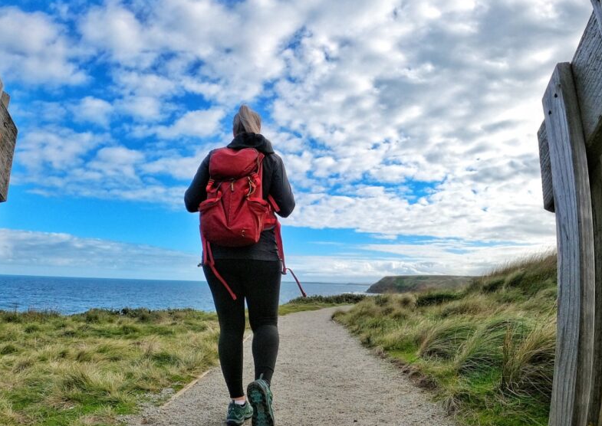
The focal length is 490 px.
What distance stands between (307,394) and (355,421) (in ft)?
3.73

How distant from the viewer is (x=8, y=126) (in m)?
2.29

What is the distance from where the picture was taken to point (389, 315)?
11344 millimetres

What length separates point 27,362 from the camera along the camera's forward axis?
583 centimetres

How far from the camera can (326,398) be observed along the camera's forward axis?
15.6 feet

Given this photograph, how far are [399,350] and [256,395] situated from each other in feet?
13.6

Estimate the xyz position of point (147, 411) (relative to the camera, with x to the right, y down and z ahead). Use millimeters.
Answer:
(-1281, 1658, 4056)

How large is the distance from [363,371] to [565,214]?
4.58 m

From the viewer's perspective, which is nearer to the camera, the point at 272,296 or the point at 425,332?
the point at 272,296

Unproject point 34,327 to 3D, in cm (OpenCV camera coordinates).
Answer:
(-591, 254, 1071)

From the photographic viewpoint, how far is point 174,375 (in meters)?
5.49

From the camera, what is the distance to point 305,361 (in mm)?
7125

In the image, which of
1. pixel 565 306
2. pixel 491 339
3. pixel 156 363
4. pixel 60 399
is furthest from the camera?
pixel 156 363

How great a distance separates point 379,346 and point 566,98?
6.08 meters

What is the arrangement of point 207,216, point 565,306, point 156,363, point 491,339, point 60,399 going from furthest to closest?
point 156,363, point 491,339, point 60,399, point 207,216, point 565,306

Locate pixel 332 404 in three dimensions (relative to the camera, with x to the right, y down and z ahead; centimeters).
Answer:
(28, 175, 453)

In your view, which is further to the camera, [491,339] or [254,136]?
[491,339]

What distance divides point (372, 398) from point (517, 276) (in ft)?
26.0

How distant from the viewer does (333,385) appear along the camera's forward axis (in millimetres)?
5366

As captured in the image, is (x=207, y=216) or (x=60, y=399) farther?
(x=60, y=399)

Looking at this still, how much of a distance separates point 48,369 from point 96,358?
1148 mm

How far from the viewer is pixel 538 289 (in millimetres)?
9927

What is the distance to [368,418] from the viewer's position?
397cm
